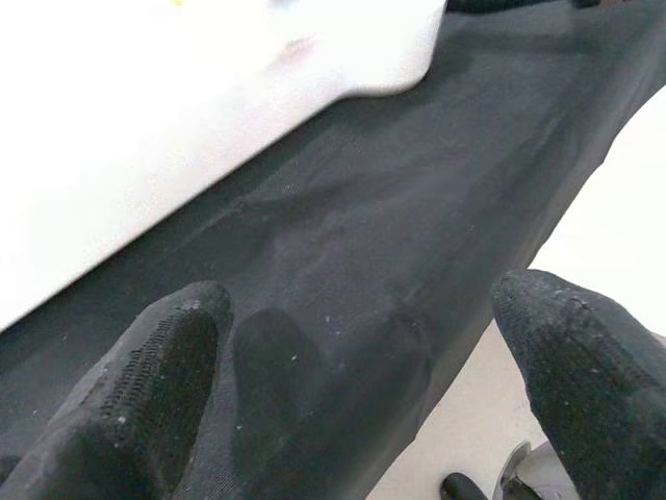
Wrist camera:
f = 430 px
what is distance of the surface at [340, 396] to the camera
~135 mm
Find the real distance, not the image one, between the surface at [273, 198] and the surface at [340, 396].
~97 mm
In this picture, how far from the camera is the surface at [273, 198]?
~194 mm
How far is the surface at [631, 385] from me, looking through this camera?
~61 mm
